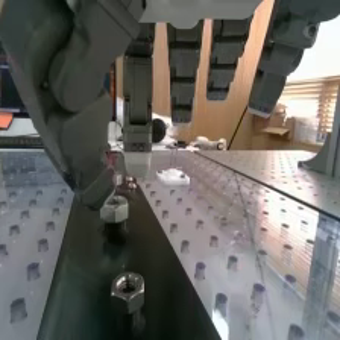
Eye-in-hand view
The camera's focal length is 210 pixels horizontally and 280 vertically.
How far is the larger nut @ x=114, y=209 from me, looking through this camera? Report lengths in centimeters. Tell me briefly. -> 13.7 cm from the camera.
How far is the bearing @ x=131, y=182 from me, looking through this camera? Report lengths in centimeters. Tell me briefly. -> 24.4 cm from the camera.
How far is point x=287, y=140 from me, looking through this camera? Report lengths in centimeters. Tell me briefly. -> 272.8 cm from the camera.
